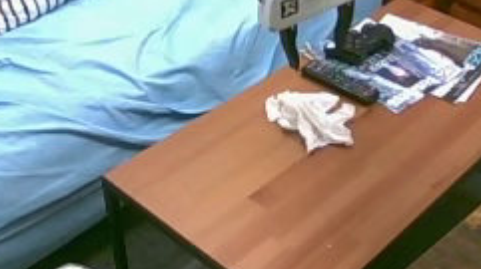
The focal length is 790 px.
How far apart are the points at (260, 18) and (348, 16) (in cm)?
16.2
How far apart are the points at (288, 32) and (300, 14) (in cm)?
3.5
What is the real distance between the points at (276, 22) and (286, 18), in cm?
1.8
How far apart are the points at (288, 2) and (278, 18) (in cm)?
2.7
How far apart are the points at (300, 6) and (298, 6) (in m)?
0.004
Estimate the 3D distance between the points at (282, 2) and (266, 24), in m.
0.040
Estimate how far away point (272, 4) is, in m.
1.135
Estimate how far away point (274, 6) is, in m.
1.139
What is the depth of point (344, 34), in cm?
126.7
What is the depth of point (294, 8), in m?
1.164
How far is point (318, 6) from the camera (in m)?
1.189
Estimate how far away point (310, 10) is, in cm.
118.4
